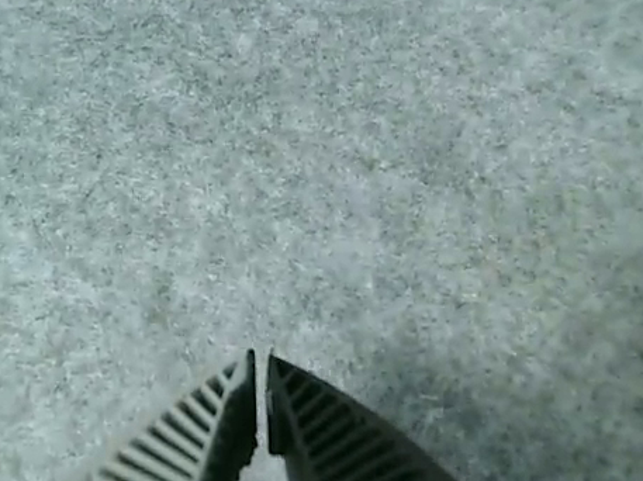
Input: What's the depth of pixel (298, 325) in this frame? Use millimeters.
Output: 161 millimeters
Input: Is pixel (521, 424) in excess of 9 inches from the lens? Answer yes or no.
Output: no
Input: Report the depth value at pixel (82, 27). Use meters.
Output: 0.185 meters
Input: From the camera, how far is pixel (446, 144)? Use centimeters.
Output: 17.6 centimeters
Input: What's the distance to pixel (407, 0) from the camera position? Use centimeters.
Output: 18.9 centimeters
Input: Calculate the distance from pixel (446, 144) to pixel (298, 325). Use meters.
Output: 0.064 meters
